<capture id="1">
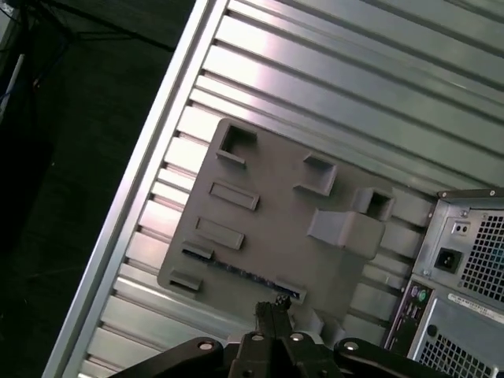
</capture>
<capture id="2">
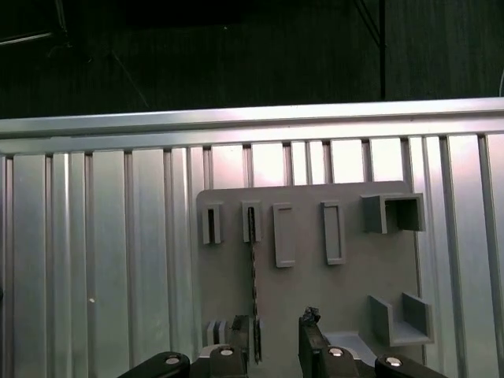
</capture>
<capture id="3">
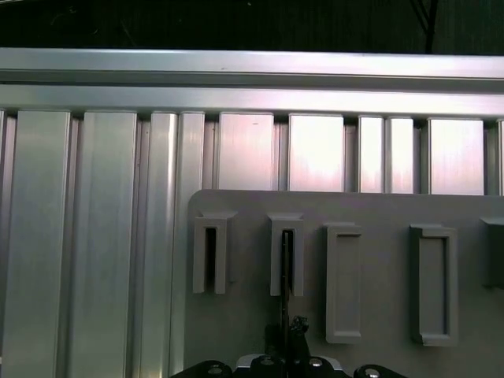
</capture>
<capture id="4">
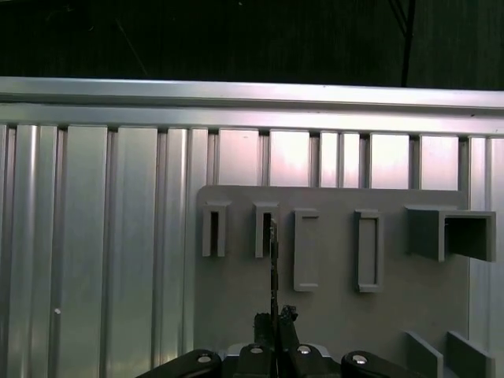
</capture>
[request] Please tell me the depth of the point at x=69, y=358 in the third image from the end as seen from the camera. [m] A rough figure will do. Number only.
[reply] 0.30
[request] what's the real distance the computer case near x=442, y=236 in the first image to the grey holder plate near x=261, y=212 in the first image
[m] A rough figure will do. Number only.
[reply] 0.21
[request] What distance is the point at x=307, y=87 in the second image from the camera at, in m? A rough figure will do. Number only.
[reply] 1.11
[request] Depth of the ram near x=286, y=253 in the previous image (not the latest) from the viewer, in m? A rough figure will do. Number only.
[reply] 0.15
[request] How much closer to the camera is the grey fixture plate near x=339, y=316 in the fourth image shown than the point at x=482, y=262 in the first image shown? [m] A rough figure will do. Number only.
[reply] 0.05
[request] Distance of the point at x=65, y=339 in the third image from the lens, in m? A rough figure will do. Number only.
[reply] 0.17
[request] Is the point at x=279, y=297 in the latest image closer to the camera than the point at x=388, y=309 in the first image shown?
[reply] yes
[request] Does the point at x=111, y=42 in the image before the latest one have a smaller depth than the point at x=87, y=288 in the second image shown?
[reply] no
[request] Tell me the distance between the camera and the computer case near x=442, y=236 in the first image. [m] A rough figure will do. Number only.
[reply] 0.35
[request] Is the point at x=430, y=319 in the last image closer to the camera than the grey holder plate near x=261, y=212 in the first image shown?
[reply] yes
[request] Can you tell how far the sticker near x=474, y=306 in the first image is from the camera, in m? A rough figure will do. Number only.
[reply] 0.25
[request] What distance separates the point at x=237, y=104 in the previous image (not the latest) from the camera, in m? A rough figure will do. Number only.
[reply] 0.18
